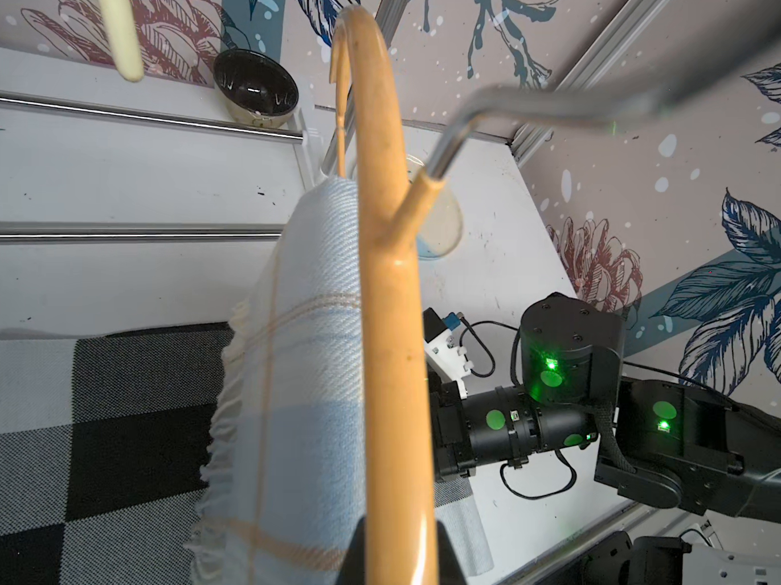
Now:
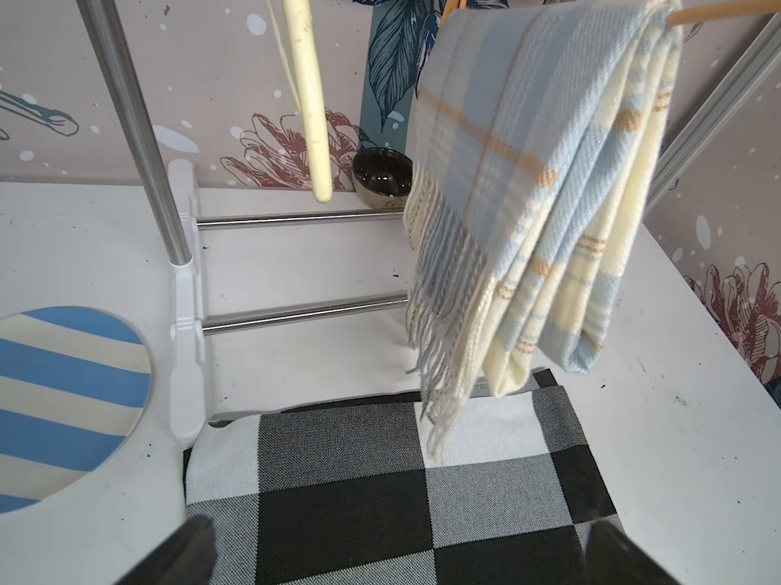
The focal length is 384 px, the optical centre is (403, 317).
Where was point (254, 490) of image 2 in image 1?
[66, 420]
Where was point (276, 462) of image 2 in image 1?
[97, 391]
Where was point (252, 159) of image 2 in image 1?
[70, 19]
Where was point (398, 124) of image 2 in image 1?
[271, 14]
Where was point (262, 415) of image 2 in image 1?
[78, 339]
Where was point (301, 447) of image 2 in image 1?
[129, 374]
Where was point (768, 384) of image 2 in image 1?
hidden
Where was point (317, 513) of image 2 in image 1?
[146, 442]
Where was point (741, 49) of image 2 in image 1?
[616, 10]
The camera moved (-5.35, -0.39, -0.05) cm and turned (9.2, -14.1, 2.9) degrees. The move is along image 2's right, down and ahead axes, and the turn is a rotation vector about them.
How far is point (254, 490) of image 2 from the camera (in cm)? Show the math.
Same point in image 1: (66, 420)
Lens distortion: small, but non-square pixels can throw off triangulation
Estimated depth ≈ 37.3 cm
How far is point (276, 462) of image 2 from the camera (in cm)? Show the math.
Same point in image 1: (97, 391)
Lens distortion: small, but non-square pixels can throw off triangulation
Estimated depth ≈ 39.1 cm
